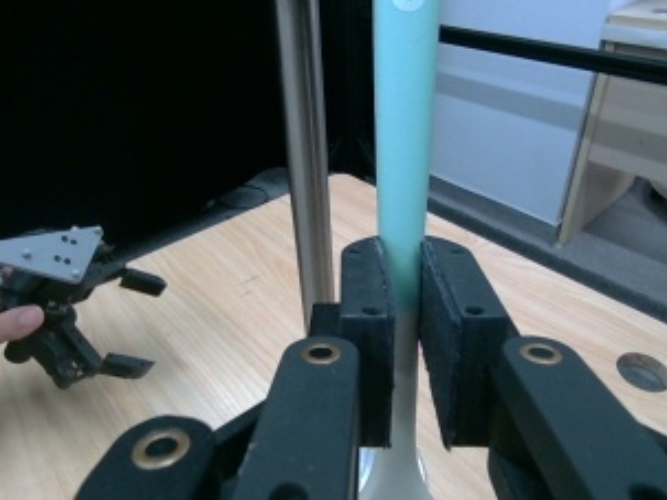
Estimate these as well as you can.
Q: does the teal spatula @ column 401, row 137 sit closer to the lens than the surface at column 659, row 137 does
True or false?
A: True.
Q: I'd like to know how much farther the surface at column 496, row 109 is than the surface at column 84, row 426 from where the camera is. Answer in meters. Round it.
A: 1.1
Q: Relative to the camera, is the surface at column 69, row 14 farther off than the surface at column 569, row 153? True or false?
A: False.
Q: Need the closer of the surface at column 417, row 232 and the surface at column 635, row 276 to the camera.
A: surface at column 417, row 232
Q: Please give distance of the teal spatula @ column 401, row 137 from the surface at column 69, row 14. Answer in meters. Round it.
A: 1.4
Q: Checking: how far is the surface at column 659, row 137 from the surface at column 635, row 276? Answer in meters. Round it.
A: 0.5
